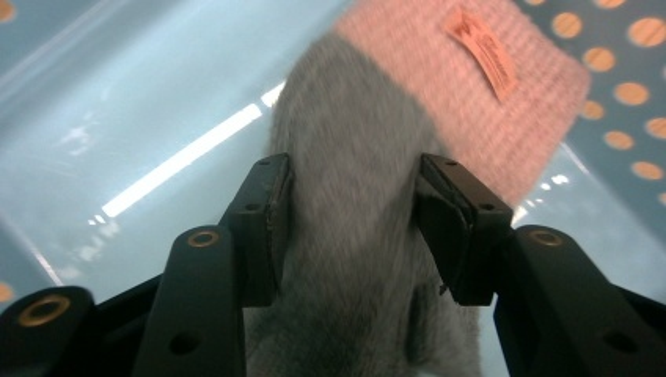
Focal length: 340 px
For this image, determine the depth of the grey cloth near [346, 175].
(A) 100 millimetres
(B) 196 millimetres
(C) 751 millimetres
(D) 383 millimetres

A

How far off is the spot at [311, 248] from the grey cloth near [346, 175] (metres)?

0.024 metres.

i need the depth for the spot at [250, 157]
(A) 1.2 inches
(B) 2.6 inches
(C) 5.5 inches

C

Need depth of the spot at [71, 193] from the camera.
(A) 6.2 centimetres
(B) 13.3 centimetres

B

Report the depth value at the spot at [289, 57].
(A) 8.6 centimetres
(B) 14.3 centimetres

B

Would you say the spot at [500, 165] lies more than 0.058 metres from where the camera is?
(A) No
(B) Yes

B

